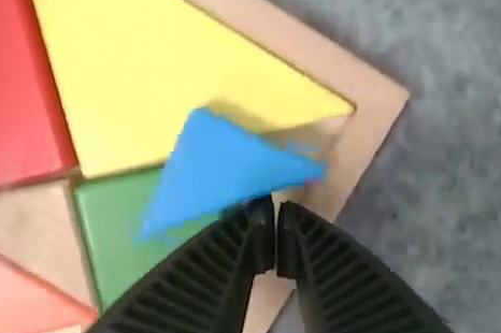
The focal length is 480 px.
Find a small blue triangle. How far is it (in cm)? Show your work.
Location: (224, 167)
Edges: (199, 108), (233, 204)
Apparent size = √((233 − 199)² + (204 − 108)²) = 102 px
Real size ≈ 2.4 cm
Distance from the camera = focal length × real size / apparent size = 480 × 2.4 / 102 = 11.3 cm
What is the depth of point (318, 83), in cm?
12.1
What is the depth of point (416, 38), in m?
0.129
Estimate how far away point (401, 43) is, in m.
0.129
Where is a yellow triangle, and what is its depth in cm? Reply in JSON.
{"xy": [142, 58], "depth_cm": 11.5}
